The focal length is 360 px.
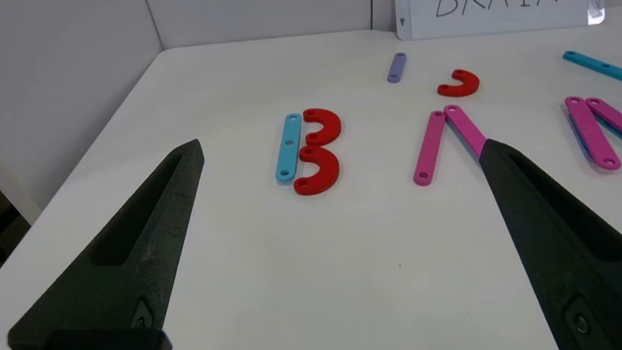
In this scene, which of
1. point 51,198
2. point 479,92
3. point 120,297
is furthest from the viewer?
point 479,92

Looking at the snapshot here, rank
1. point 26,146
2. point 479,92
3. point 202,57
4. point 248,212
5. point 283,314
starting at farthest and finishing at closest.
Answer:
point 202,57, point 479,92, point 26,146, point 248,212, point 283,314

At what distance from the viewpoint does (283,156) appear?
390 mm

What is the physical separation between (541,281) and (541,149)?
342 millimetres

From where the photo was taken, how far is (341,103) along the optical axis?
481mm

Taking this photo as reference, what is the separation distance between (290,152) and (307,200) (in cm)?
6.6

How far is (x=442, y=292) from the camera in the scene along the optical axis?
0.269 m

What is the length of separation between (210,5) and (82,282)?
67.2cm

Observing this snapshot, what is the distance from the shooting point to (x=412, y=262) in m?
0.291

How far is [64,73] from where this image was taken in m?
0.441

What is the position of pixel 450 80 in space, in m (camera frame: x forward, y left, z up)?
(0.501, -0.195, 0.132)

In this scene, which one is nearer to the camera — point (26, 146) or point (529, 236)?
point (529, 236)

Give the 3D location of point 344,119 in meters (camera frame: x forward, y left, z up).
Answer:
(0.452, -0.043, 0.070)

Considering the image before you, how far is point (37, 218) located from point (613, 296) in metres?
0.457

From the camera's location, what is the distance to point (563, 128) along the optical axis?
395mm

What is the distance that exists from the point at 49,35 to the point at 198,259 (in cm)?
33.0

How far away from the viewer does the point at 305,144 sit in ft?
1.378

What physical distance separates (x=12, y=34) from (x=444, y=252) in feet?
1.545

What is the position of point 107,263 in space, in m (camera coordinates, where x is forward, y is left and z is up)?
(0.076, 0.042, -0.018)

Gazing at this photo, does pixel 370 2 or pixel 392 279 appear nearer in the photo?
pixel 392 279

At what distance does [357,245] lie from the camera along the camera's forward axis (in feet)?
1.014

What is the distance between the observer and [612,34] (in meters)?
0.562

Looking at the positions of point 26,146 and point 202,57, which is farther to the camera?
point 202,57
